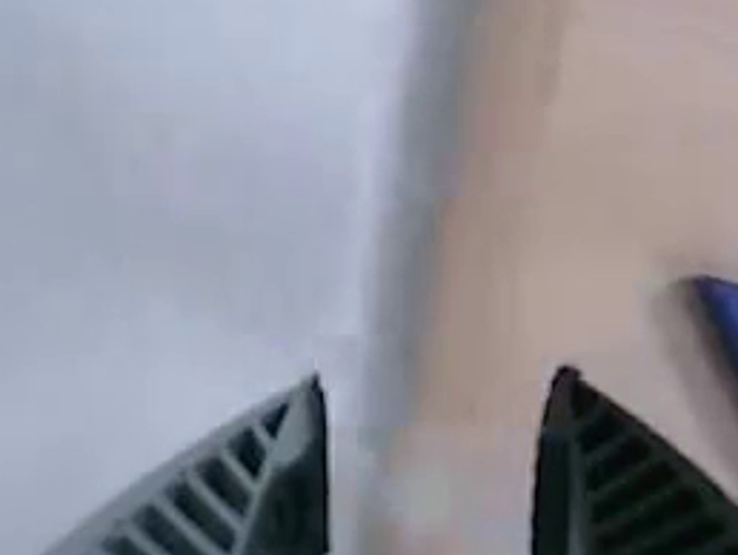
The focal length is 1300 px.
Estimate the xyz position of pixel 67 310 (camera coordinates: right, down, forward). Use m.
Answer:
(-0.034, 0.004, 0.147)

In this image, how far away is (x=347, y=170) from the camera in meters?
0.143

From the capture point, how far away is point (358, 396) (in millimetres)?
149

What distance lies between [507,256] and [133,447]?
0.048 meters

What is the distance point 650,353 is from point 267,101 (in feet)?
0.169

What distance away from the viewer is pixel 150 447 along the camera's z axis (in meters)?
0.151

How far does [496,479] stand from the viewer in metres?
0.152

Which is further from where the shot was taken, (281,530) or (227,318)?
(227,318)

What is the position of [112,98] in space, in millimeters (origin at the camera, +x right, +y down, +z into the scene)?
(-28, -19, 140)

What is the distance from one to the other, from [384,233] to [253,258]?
0.049 feet

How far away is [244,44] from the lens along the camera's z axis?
139 mm

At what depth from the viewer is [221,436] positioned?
120mm

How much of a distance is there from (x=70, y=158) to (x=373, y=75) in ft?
0.113

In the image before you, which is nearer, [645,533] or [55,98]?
[645,533]

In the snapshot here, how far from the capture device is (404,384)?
14.9 centimetres

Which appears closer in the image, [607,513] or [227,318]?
[607,513]

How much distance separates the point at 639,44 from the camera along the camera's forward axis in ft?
0.456

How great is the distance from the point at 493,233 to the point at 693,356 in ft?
0.088

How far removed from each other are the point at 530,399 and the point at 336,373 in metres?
0.022

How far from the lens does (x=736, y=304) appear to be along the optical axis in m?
0.144

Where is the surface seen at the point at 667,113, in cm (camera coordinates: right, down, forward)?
(3.3, -1.8, 14.1)
